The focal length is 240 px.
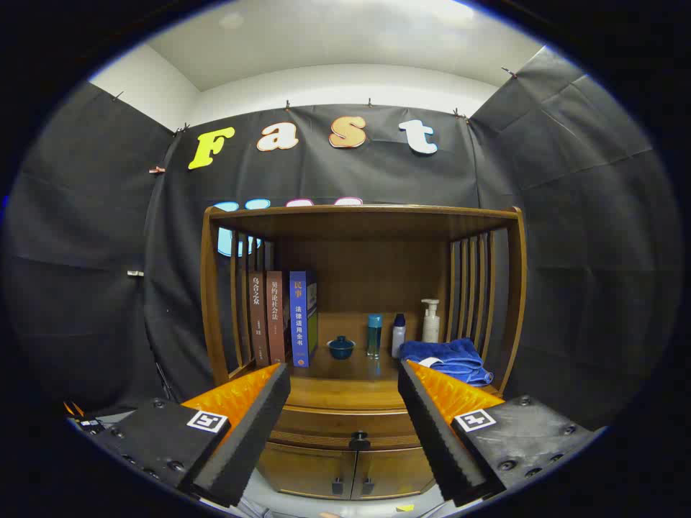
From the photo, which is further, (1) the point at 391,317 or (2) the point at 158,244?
(2) the point at 158,244

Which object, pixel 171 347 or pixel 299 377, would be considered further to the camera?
pixel 171 347

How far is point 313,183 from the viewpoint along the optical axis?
97.9cm

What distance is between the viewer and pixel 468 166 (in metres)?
0.97

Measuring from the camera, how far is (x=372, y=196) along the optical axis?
0.97 m

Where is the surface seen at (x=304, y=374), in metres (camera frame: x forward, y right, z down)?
(0.450, -0.091, 0.287)

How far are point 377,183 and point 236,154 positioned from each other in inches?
29.14

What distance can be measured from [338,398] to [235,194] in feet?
3.43

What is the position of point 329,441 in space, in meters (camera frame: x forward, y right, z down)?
(0.298, -0.030, 0.372)

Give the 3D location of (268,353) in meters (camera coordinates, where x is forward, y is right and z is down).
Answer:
(0.476, -0.177, 0.245)

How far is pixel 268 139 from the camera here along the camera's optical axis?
3.267 ft

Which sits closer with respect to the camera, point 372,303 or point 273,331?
point 273,331

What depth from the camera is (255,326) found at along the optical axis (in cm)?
47.4

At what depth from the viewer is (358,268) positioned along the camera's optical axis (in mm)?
692

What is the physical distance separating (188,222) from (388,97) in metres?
1.30

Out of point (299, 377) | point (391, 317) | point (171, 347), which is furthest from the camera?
point (171, 347)

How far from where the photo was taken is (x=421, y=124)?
980 mm

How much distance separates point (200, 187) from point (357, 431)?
51.33 inches

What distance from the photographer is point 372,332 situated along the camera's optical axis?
0.56m

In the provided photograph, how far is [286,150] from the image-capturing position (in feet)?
3.27

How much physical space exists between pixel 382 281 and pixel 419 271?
11.7 cm

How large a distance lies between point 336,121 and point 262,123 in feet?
1.32

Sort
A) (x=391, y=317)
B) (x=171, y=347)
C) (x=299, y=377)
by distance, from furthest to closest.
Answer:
(x=171, y=347), (x=391, y=317), (x=299, y=377)
